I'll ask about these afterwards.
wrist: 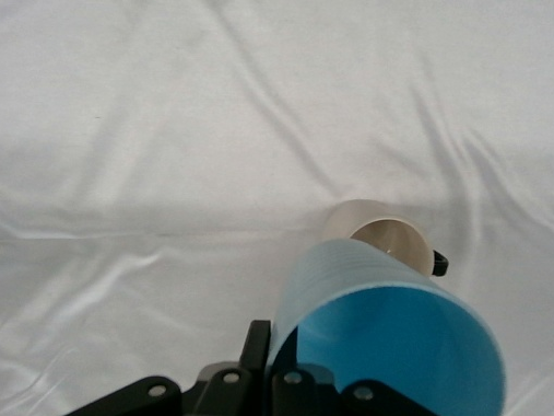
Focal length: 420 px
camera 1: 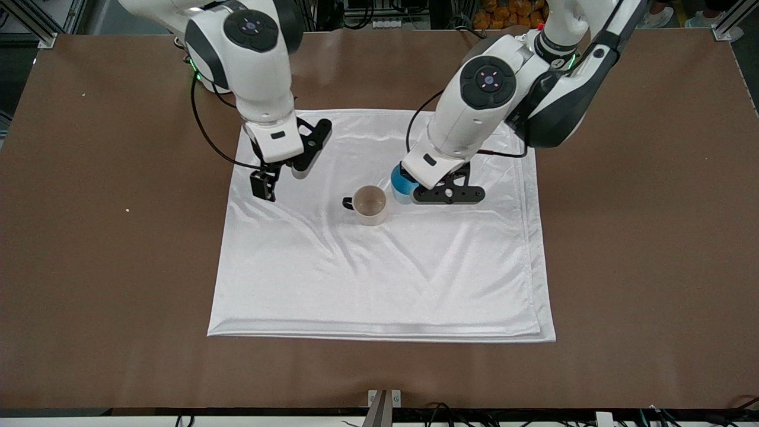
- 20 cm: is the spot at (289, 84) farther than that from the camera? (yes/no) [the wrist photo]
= yes
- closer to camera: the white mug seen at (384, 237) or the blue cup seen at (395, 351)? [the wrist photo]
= blue cup
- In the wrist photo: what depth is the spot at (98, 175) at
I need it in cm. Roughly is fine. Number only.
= 43
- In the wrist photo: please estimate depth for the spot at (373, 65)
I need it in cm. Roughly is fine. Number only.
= 42
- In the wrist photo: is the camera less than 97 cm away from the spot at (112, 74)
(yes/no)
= yes
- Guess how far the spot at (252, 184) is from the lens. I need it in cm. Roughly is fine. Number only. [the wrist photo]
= 44
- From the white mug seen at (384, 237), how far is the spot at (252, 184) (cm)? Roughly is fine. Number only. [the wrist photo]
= 14
